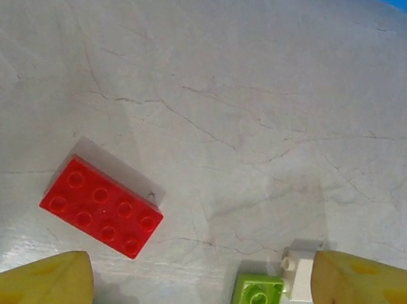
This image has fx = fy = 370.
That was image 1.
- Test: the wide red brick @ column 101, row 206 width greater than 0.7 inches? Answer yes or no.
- yes
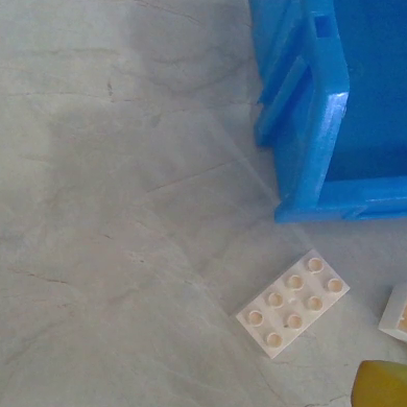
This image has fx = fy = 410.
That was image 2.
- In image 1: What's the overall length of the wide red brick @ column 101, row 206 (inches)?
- 2.5 inches
